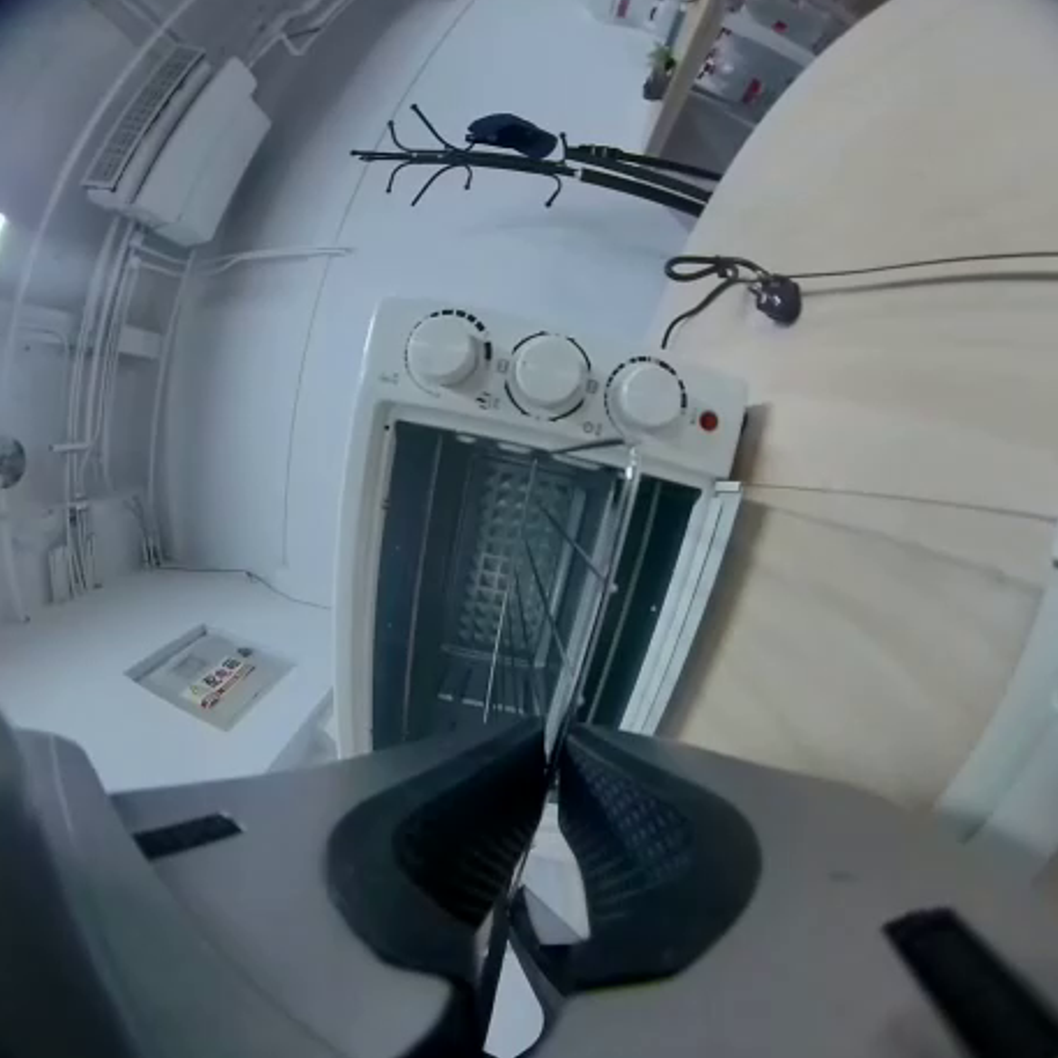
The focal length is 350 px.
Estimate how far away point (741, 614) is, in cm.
20.4
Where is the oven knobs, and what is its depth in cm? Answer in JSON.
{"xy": [552, 376], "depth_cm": 18.2}
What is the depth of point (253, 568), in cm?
160.3
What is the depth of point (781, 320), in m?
0.196
